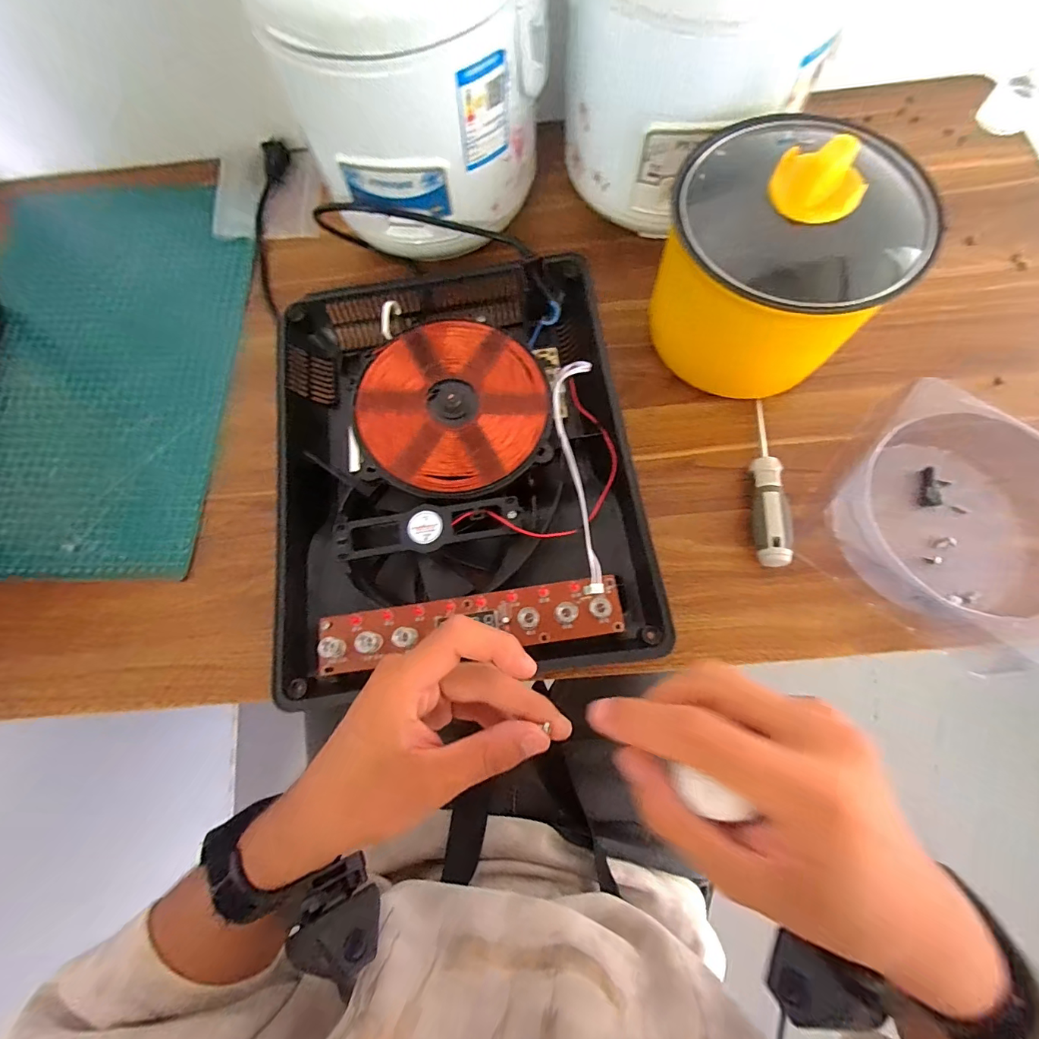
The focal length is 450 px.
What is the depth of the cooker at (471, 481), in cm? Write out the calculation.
Endpoints: (541, 257), (541, 672)
Real size ~ 33.8 cm
Size in the image = 672 - 257 = 415 px
Depth = focal length * real size / size in the image = 450 * 33.8 / 415 = 36.7 cm
